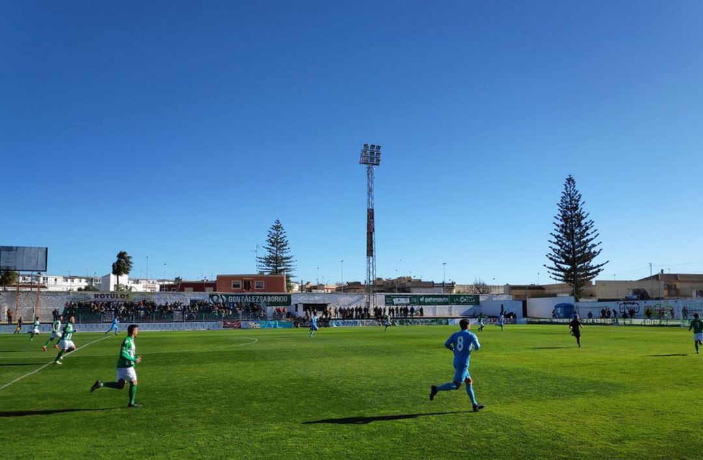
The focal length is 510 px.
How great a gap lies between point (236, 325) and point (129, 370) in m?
46.9

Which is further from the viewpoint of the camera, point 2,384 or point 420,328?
point 420,328

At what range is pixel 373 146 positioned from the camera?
7644 centimetres

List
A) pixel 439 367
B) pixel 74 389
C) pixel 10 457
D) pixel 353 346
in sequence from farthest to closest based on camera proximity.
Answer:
1. pixel 353 346
2. pixel 439 367
3. pixel 74 389
4. pixel 10 457

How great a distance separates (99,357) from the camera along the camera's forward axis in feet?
80.6

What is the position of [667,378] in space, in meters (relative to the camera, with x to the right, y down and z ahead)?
(9.88, 4.63, 15.88)

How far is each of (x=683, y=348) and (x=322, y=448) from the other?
971 inches

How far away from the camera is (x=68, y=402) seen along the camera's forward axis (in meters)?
13.1

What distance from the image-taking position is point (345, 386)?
15.1m

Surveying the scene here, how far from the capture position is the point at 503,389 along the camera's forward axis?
14.2 m

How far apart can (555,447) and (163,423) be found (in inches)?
301

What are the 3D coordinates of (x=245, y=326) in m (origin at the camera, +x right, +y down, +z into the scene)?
(-12.22, 11.02, 58.31)

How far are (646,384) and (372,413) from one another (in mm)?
8725

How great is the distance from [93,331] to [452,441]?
168 ft

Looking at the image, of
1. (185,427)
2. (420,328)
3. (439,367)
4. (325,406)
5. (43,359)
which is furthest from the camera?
(420,328)

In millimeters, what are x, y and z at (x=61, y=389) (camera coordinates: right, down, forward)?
(-8551, 4712, 14977)

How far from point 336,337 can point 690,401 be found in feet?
90.6

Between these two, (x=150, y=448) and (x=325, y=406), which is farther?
(x=325, y=406)

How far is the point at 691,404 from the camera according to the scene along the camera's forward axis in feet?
39.2

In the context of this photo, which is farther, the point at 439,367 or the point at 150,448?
the point at 439,367

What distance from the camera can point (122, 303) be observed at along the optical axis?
63.6 m

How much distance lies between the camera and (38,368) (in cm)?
2028

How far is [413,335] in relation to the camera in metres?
40.6
